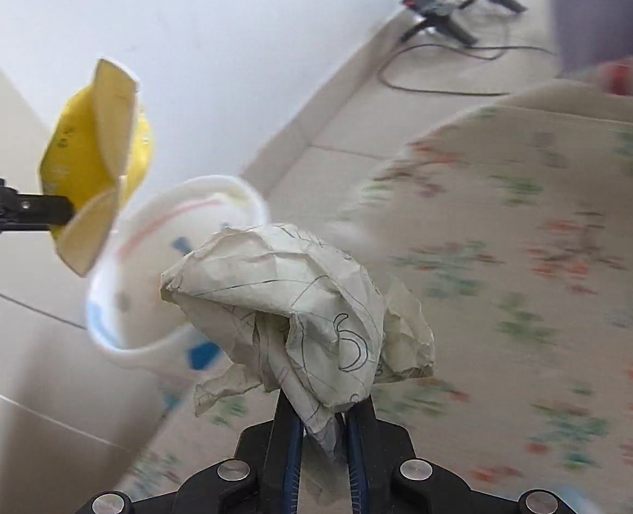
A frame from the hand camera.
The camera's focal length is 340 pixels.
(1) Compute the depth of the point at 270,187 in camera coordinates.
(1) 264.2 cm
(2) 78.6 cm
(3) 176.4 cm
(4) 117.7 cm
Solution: (2) 78.6 cm
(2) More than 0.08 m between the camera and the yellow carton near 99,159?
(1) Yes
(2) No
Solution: (1) Yes
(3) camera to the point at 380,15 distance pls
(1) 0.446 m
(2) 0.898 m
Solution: (2) 0.898 m
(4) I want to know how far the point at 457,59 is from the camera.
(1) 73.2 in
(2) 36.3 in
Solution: (2) 36.3 in
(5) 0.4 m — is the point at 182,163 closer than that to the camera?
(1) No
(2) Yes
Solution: (1) No
